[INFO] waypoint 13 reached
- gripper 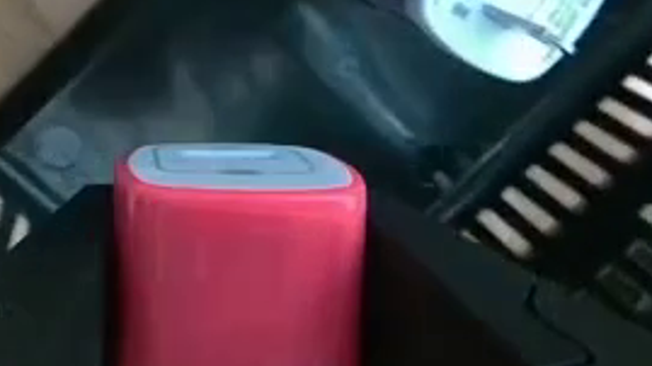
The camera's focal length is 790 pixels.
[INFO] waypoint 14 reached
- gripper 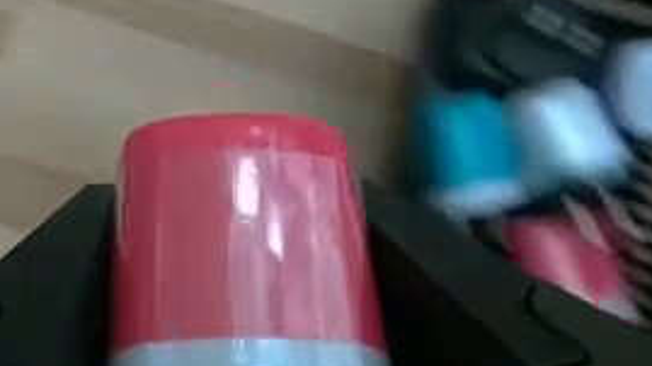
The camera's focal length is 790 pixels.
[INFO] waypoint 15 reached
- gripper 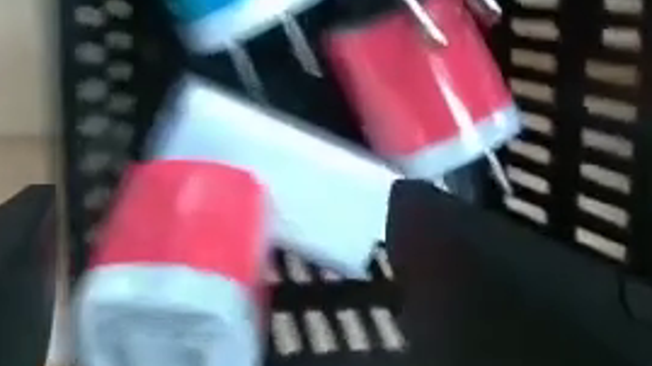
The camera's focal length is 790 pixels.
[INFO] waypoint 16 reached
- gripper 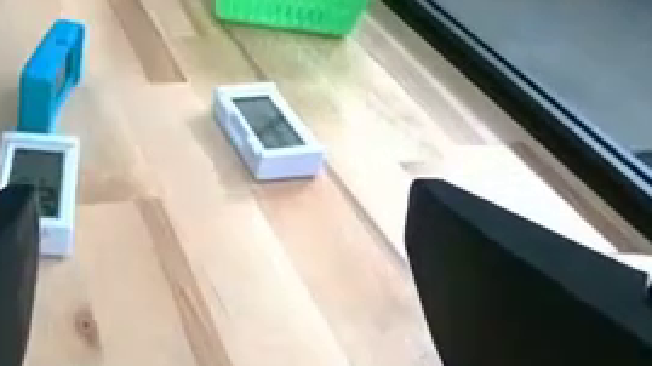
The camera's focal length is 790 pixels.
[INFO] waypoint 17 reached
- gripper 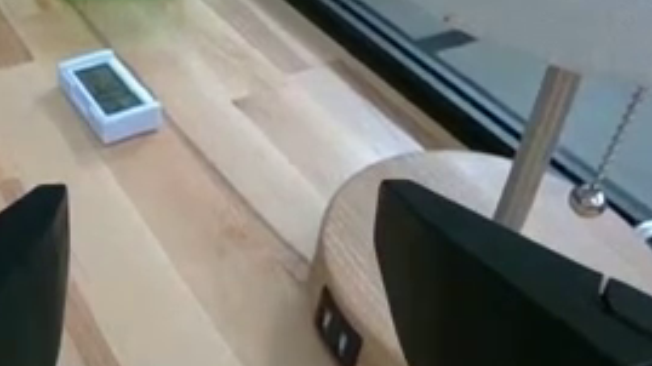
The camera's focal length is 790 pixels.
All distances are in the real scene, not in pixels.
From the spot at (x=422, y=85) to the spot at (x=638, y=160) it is one thousand six hundred twenty-seven millimetres.
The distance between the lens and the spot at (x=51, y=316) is ninety-two millimetres.
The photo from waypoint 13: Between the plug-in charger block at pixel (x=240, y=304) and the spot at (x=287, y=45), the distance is eighty-four millimetres.
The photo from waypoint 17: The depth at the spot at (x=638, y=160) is one thousand nine hundred seventy millimetres.
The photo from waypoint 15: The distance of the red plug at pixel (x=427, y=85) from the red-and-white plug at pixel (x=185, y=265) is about seventy millimetres.
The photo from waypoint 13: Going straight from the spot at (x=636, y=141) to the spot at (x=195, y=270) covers one hundred eighteen millimetres.
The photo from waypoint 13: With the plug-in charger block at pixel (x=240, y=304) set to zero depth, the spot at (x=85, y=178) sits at seventy millimetres.
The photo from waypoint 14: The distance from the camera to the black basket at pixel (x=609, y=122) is two hundred seventy-five millimetres.
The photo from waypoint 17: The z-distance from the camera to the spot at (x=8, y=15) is four hundred eighty-two millimetres.
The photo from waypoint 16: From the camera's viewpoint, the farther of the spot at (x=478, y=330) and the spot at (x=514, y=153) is the spot at (x=514, y=153).
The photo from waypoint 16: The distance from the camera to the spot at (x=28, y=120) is three hundred fifty-two millimetres.
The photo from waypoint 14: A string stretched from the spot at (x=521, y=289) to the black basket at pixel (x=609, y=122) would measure two hundred twelve millimetres.
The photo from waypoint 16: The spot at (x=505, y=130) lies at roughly four hundred seventy-eight millimetres from the camera.
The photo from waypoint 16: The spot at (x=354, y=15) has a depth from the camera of five hundred ten millimetres.
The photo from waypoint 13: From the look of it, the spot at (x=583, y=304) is seventy-nine millimetres from the camera.
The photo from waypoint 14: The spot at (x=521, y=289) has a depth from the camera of seventy-eight millimetres.
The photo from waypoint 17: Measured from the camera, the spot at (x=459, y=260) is eighty-eight millimetres away.
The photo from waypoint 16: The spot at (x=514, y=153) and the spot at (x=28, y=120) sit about two hundred sixty-three millimetres from each other.
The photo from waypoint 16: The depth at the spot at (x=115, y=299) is three hundred millimetres.
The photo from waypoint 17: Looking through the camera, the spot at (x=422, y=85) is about four hundred seventy-five millimetres away.
